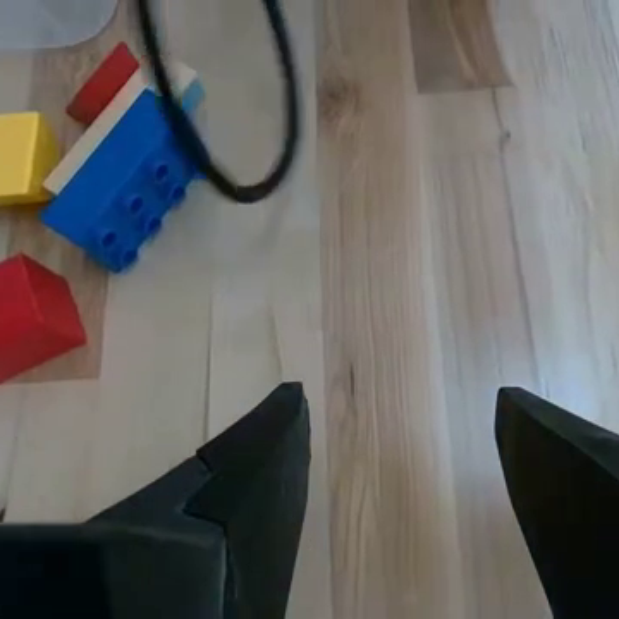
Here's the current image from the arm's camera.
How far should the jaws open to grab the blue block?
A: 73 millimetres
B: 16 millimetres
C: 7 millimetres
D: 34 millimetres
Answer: D
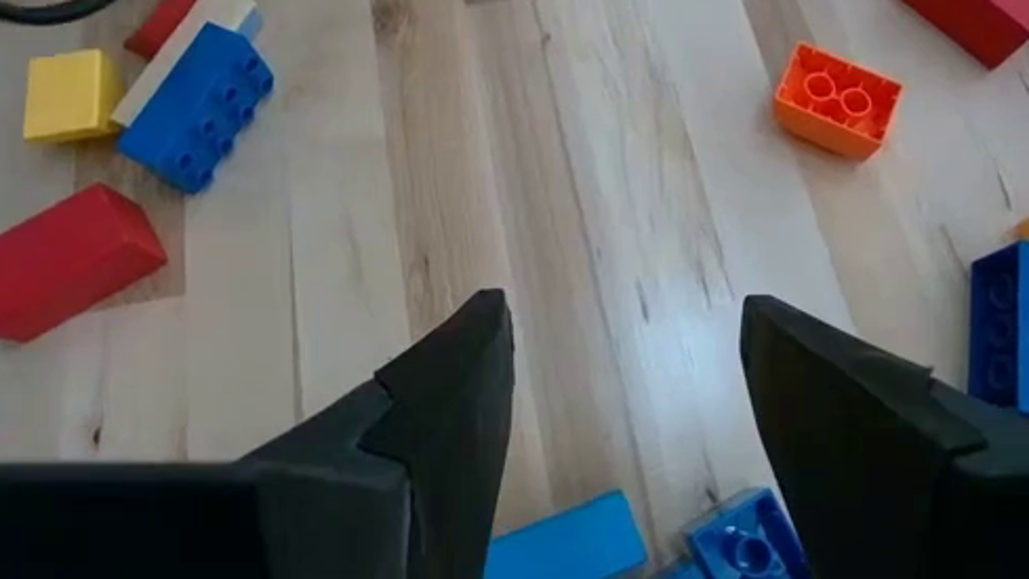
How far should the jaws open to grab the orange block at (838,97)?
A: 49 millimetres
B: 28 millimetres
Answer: A
